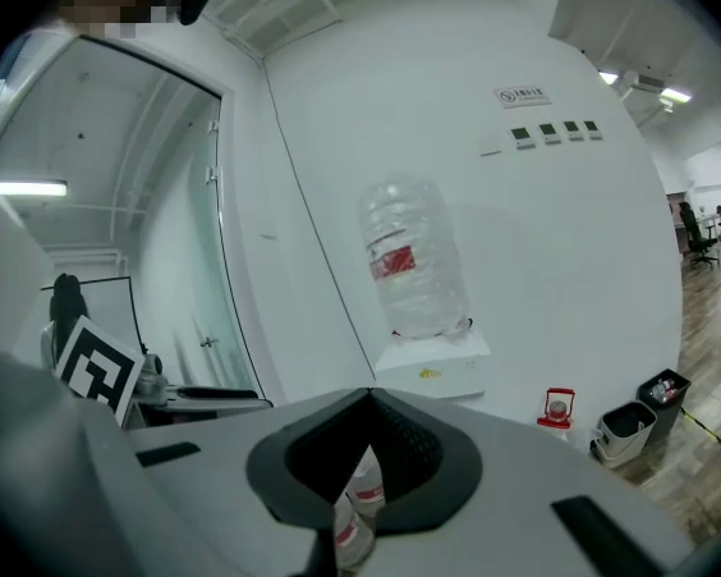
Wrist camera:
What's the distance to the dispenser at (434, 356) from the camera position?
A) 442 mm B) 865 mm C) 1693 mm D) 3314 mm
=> A
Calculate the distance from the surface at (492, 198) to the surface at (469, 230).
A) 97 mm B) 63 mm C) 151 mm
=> C
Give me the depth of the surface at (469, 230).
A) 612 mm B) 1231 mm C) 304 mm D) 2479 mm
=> A
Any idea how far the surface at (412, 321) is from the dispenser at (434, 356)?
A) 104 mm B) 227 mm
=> A
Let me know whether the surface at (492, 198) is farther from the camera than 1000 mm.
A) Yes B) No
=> B
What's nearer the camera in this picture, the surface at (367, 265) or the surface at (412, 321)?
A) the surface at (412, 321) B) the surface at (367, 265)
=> A
